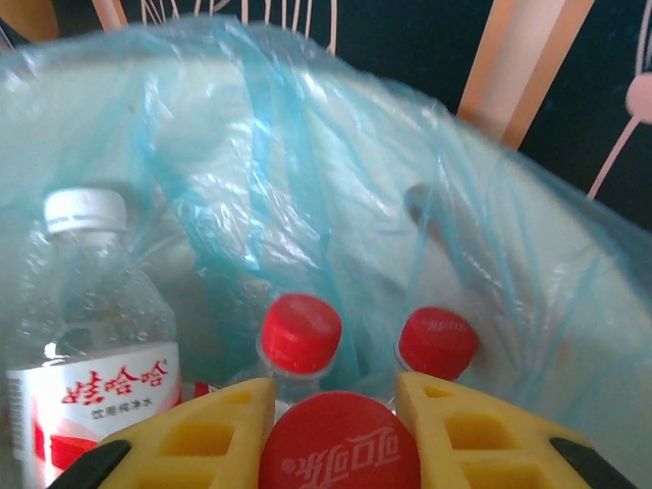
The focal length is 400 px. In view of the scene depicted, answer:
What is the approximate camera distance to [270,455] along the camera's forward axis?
0.214ft

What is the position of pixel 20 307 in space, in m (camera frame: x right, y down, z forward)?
(-0.131, 0.025, 0.172)

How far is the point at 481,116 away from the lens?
0.246 metres

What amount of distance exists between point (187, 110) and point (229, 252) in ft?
0.261

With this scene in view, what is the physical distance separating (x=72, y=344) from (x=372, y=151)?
14.2 centimetres

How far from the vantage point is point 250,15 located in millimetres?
285

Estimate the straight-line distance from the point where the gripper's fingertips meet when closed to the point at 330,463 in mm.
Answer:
29

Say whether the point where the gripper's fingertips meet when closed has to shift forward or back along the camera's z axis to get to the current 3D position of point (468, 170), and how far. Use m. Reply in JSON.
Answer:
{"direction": "forward", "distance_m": 0.048}

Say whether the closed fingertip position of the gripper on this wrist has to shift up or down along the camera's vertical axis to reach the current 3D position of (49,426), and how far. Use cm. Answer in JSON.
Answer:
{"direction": "down", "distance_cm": 2.7}

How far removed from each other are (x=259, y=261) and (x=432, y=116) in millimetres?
121

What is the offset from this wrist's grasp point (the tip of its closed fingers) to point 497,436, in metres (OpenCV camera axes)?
(0.027, -0.003, -0.025)

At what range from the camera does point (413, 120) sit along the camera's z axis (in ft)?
0.483

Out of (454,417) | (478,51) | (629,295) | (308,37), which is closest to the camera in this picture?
(454,417)

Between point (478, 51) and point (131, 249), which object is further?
point (478, 51)

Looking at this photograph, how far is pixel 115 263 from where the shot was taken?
183mm

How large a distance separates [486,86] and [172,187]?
18.2 cm

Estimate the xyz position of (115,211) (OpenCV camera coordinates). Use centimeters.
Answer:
(-9.4, -1.7, 17.9)

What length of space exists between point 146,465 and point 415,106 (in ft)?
0.439

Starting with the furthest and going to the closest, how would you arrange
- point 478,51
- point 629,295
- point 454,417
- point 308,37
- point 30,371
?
point 308,37 > point 478,51 > point 30,371 > point 629,295 > point 454,417

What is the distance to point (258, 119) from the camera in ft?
0.565

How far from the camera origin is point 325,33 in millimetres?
263

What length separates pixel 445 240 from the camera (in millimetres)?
165

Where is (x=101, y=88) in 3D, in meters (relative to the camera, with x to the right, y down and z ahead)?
(-0.086, -0.062, 0.153)

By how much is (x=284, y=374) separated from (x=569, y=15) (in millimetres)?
211

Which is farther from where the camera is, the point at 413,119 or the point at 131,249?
the point at 131,249

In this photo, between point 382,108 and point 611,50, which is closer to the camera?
point 382,108

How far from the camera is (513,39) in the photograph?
20.7cm
